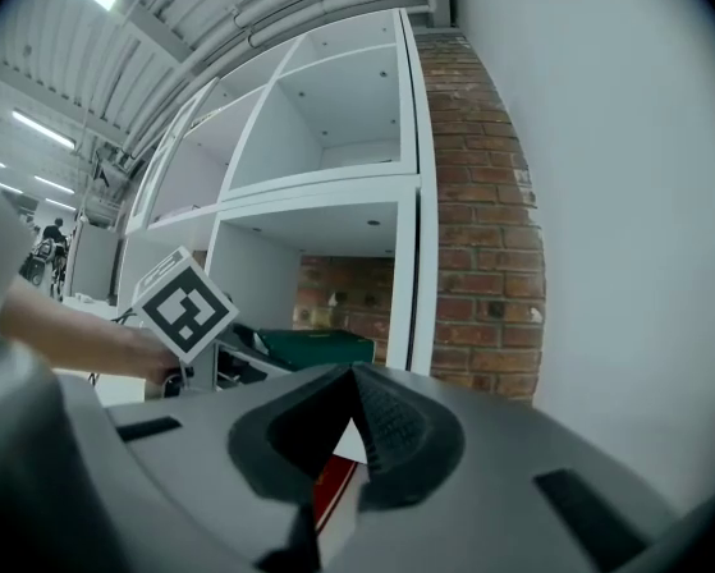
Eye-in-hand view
Prompt: Taking depth into account, what's the distance between the point at [276, 288] and the point at [264, 261]?
Response: Around 0.068 meters, point to point.

Prompt: Does the point at [479, 133] lie farther from the camera than the point at [264, 261]?
Response: Yes.

Prompt: Range to the point at [489, 136]?
Response: Around 0.421 meters.

